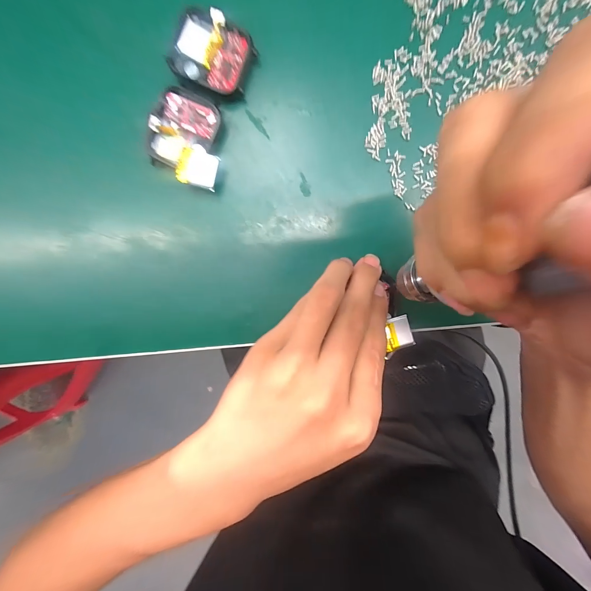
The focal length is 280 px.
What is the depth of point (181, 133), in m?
0.16
